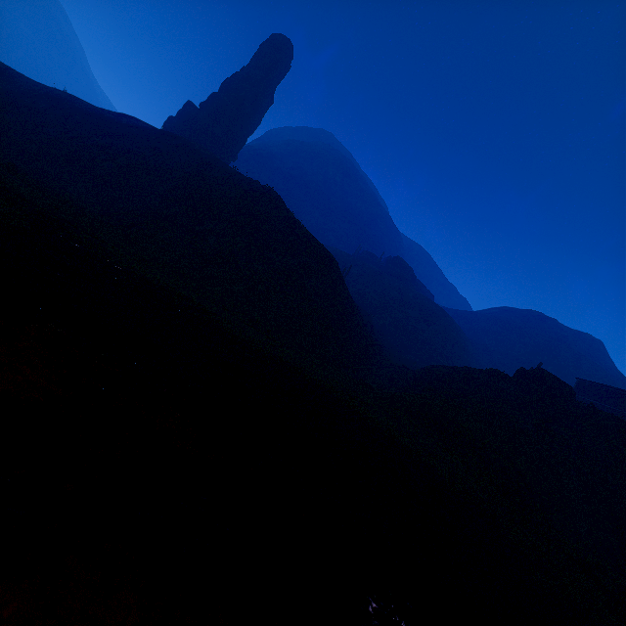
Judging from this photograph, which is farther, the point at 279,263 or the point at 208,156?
the point at 208,156

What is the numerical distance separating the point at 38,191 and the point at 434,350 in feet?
179

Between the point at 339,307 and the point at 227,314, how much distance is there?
14846 millimetres

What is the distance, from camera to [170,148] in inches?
1452

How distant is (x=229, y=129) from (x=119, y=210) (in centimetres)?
3694

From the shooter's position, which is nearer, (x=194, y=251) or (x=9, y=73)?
(x=194, y=251)

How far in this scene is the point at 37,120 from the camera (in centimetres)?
2998

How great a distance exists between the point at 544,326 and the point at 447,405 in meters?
73.8

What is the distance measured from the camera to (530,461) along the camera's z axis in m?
18.0

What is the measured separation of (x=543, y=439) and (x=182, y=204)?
32327mm

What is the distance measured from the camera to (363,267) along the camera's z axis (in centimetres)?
6556

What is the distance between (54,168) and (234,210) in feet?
50.6

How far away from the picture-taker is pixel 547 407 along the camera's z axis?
74.4ft

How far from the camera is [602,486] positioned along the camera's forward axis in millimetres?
17406

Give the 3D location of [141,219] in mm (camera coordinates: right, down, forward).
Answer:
(-13085, -7121, 23859)

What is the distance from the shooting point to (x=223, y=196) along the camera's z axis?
30875 mm

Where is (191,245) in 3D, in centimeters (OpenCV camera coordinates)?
(-936, -515, 2406)

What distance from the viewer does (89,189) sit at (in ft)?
88.6

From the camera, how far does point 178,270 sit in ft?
64.4

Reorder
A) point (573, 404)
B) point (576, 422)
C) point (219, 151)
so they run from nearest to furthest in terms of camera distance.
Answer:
point (576, 422) → point (573, 404) → point (219, 151)

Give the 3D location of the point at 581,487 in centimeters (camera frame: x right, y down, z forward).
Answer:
(1465, 953, 1708)

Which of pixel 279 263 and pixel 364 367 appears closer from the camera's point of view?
pixel 279 263

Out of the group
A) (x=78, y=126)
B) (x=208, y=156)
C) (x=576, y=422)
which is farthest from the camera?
(x=208, y=156)
